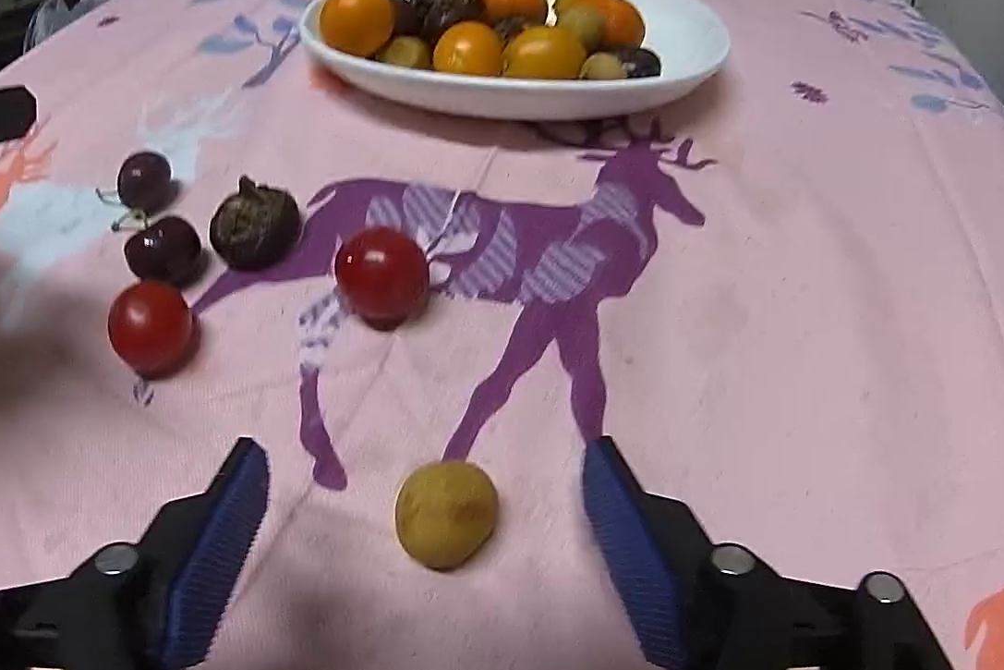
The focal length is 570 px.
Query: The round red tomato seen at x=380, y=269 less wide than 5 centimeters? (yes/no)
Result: yes
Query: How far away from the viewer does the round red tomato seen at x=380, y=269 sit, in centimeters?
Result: around 17.4 centimeters
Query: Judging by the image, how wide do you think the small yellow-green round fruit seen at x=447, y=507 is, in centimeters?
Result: around 2.3 centimeters
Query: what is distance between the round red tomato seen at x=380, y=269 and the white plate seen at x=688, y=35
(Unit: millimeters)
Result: around 262 millimeters
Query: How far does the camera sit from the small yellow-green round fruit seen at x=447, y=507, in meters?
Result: around 0.122 meters
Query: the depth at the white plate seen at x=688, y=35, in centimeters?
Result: around 29.6 centimeters
